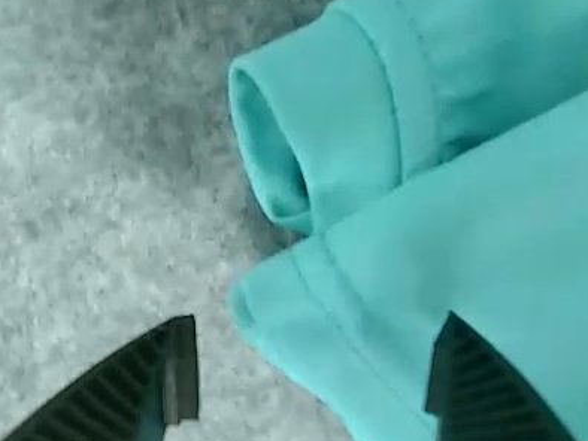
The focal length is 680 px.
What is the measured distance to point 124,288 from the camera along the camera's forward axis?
5.47 inches

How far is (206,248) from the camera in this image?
5.38 inches

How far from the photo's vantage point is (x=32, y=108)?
0.383 ft

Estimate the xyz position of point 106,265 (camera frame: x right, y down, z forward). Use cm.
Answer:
(-3.8, 0.9, 13.5)

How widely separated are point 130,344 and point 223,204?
1.30 inches

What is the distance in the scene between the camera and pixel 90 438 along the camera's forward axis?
94 millimetres

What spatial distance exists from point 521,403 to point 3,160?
0.319 ft

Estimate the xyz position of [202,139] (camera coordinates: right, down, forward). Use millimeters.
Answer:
(-17, -15, 126)

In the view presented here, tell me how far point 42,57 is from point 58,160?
2.0cm

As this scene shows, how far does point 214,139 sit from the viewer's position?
12.7 centimetres

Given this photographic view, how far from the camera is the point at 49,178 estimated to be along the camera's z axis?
0.407ft

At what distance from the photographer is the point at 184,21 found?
11.3cm

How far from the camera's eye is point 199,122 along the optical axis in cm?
12.4

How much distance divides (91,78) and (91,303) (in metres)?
0.049

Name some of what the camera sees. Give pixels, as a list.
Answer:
- rolled sleeve (275,155)
